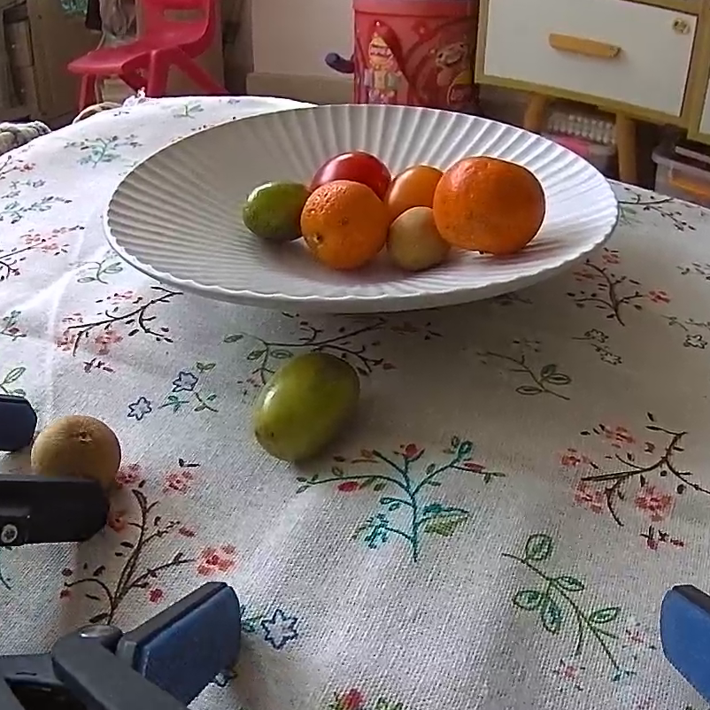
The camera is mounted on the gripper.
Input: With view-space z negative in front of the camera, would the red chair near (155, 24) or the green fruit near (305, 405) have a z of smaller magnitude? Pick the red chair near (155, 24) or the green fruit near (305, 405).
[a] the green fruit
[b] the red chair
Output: a
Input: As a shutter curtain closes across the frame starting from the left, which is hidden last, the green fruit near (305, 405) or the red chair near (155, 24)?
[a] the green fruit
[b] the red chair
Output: a
